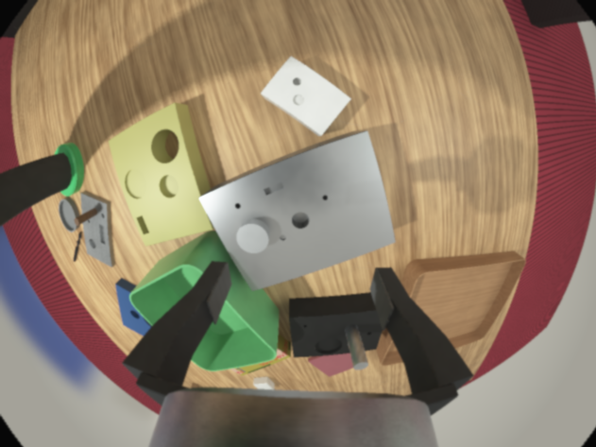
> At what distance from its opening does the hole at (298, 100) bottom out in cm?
0.3
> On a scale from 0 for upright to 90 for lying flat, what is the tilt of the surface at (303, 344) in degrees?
90
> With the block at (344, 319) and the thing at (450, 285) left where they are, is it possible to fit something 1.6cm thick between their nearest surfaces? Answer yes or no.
Yes
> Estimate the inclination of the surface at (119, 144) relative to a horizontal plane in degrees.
0
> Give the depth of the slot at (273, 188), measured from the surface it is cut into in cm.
0.5
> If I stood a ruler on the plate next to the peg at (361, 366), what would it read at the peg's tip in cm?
6.7
